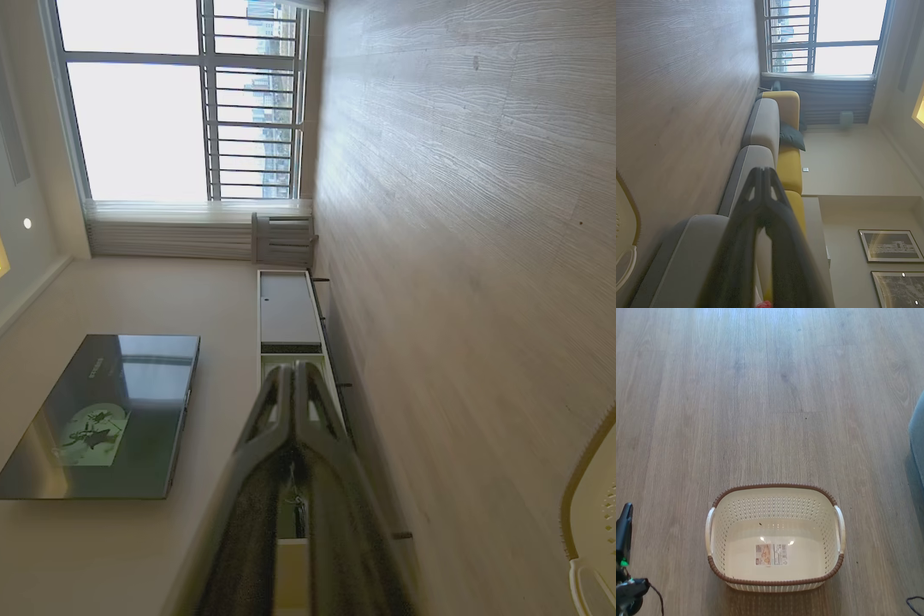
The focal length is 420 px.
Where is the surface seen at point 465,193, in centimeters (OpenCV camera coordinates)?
(38.1, -27.8, 103.4)

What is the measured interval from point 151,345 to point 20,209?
209.5cm

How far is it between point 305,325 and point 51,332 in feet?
6.665

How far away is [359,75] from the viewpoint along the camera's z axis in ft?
6.883

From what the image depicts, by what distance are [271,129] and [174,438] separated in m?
2.911

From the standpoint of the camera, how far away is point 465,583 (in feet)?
3.503

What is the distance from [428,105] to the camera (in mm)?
1251

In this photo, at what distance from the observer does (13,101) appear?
350.4cm

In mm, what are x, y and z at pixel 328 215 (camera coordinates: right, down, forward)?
(148, -660, 3014)

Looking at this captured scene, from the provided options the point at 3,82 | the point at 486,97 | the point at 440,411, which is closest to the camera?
the point at 486,97

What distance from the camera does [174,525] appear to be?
1743 mm

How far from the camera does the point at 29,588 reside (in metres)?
1.524

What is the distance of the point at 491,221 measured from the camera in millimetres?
925

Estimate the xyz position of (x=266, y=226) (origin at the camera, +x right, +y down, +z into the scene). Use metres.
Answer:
(-0.367, -0.717, 3.700)

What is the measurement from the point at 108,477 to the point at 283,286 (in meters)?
1.445

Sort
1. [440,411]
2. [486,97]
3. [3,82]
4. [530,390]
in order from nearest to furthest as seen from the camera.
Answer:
[530,390]
[486,97]
[440,411]
[3,82]

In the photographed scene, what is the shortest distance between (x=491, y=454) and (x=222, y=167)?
145.99 inches

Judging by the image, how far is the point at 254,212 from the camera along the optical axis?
3.780 metres

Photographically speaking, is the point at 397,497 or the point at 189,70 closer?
the point at 397,497

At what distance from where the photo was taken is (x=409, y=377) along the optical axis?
4.789 feet

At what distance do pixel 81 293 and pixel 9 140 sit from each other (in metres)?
1.465

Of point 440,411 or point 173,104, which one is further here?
point 173,104

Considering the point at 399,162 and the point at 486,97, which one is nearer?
the point at 486,97
